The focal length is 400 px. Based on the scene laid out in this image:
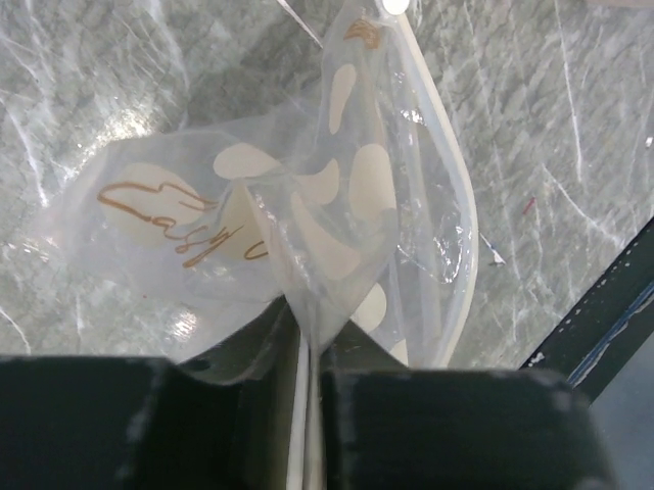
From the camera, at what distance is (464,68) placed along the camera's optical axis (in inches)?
10.80

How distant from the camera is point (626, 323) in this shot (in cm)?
41.4

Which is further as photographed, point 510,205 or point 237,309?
point 510,205

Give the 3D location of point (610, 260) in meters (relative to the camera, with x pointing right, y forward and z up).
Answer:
(0.278, 0.385, -0.013)

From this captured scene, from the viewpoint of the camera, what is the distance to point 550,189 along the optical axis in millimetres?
333

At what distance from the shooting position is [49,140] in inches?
8.22

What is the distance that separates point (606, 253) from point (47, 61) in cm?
45.9

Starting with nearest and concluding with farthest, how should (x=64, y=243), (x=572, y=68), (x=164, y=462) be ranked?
(x=164, y=462) → (x=64, y=243) → (x=572, y=68)

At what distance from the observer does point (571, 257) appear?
366mm

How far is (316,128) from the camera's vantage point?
0.826 feet

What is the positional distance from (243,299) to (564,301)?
30.7 cm

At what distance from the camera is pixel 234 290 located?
26.1 cm

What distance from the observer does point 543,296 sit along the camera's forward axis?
1.208 ft

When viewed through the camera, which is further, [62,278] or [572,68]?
[572,68]

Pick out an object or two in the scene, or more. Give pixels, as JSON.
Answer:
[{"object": "bag", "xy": [308, 214]}]

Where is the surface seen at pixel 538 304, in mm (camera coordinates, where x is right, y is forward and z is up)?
(198, 369, -53)
